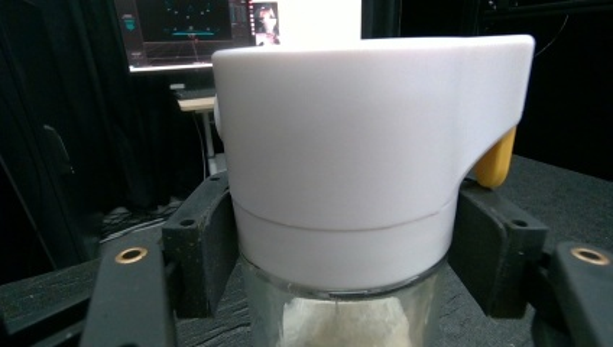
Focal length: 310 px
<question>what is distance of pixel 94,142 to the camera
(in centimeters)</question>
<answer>170.7 cm</answer>
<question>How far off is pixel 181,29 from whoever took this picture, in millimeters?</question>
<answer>1489 mm</answer>
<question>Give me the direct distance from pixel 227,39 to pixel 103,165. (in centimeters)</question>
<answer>99.5 cm</answer>
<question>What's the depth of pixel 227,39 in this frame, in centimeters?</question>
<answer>160.7 cm</answer>
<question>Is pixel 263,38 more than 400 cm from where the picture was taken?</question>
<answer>no</answer>
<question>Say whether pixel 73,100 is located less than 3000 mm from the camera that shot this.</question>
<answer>yes</answer>
